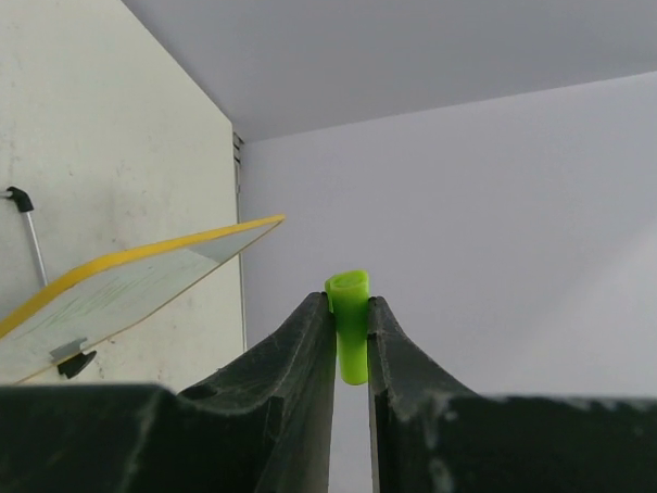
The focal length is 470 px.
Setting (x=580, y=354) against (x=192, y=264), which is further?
(x=580, y=354)

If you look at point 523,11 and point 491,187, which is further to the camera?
point 491,187

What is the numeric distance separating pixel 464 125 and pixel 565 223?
10.99 inches

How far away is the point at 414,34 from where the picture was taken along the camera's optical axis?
0.74 m

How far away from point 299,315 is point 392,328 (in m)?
0.03

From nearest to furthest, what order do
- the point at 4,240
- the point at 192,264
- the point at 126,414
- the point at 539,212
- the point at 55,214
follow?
the point at 126,414 → the point at 192,264 → the point at 4,240 → the point at 55,214 → the point at 539,212

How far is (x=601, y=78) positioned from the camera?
0.88 m

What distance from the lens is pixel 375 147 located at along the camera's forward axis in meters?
0.98

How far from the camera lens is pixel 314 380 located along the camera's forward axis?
0.346 ft

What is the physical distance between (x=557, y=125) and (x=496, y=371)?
49.4 cm

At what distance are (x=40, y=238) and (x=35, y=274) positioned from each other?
3.5cm

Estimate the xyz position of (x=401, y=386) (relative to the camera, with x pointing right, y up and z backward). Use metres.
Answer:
(0.012, -0.023, -0.078)

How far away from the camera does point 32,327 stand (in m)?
0.23

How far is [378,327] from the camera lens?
0.11m

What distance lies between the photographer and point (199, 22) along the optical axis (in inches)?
27.72

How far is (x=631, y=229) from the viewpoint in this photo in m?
0.82

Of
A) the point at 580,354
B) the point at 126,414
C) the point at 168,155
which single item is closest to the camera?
the point at 126,414

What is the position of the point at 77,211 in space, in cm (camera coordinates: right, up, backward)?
(-25.5, 3.6, -49.9)

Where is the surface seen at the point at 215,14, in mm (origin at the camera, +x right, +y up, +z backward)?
(-162, 335, -693)

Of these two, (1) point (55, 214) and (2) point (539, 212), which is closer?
(1) point (55, 214)

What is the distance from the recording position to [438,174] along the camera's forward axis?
93.2 centimetres

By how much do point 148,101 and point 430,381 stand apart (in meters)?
0.68

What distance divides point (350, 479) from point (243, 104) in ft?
2.35
